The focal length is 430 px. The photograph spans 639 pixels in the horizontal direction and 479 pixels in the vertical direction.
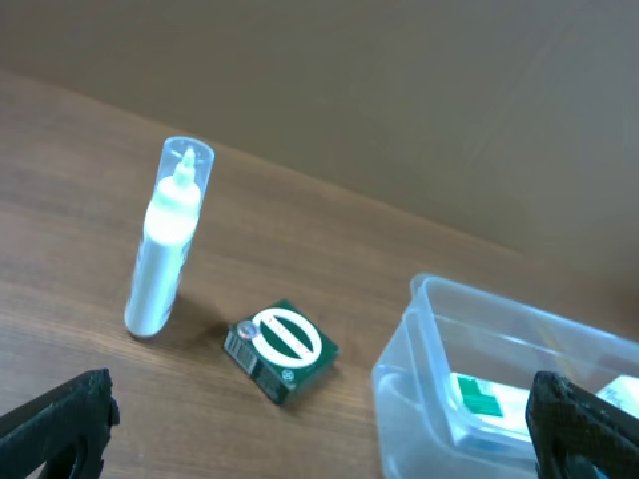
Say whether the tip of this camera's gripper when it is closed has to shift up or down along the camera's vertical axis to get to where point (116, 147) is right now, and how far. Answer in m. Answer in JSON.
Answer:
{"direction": "up", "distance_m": 0.139}

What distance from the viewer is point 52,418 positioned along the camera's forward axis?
75 mm

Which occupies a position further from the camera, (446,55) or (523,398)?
(446,55)

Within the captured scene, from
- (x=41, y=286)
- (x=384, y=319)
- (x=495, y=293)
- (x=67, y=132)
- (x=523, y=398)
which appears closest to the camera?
(x=41, y=286)

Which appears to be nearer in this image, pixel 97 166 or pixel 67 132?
pixel 97 166

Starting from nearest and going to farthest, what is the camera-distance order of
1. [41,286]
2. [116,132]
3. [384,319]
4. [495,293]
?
[41,286] < [384,319] < [116,132] < [495,293]

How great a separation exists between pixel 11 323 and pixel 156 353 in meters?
0.091

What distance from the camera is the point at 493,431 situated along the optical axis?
0.221m

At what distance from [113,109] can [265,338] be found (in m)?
0.418

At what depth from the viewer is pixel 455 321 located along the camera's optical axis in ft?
1.122

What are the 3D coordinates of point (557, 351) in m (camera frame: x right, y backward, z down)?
(0.204, -0.366, 0.096)

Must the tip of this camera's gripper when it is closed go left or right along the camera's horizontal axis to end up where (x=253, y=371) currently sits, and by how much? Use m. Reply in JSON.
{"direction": "left", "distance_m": 0.046}

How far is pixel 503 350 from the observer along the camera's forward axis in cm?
36.3

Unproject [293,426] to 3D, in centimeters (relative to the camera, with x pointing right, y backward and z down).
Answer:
(-1.8, -29.3, 12.7)

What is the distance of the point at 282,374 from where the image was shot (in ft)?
0.959

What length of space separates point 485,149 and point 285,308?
1.335 feet

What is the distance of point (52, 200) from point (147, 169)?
116 millimetres

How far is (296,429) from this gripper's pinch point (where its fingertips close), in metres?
0.219

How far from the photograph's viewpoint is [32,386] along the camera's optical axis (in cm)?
24.9

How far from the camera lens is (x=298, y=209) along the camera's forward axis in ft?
1.757

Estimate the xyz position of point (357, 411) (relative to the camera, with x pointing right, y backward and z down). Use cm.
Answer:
(2.8, -32.3, 12.9)

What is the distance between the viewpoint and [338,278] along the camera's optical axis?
1.485 ft

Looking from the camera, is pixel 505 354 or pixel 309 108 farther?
pixel 309 108

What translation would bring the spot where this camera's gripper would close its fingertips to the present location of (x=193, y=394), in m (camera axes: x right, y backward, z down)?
(-0.082, -0.188, 0.068)

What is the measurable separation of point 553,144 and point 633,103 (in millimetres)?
108

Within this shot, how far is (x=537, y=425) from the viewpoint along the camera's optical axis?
91mm
